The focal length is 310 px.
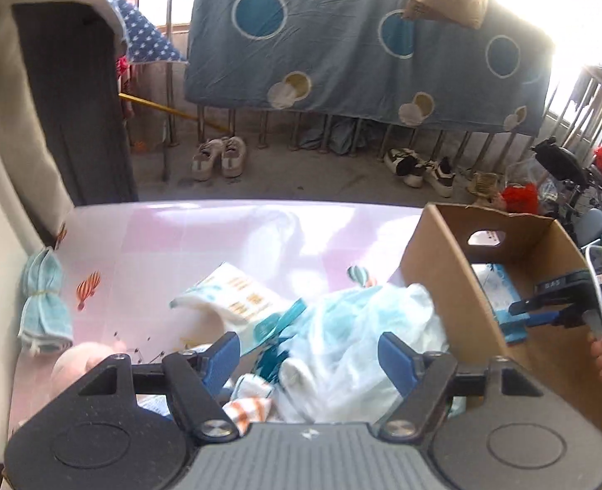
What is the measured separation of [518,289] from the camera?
0.419 metres

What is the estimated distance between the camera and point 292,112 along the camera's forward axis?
4.412 ft

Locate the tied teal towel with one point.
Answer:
(42, 297)

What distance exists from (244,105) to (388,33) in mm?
674

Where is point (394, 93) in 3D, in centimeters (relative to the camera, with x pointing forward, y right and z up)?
(118.2, 39.6, 66.2)

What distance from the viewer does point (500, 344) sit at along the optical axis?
0.705ft

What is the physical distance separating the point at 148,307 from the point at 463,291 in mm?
357

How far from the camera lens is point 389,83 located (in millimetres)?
1153

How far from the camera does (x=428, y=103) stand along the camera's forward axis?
1.205 m

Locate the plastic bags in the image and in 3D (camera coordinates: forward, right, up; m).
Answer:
[347,327], at (0.261, 0.041, -0.071)

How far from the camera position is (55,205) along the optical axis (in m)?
0.368

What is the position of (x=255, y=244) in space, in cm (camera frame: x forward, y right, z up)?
(42.7, -6.4, 0.1)

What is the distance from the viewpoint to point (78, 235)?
0.403m

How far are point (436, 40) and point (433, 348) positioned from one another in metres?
1.285

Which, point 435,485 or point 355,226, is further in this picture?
point 355,226

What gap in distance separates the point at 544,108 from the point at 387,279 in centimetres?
159.3

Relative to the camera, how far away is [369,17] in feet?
3.113

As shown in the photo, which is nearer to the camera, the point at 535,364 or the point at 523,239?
the point at 535,364

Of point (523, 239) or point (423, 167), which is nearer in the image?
point (523, 239)
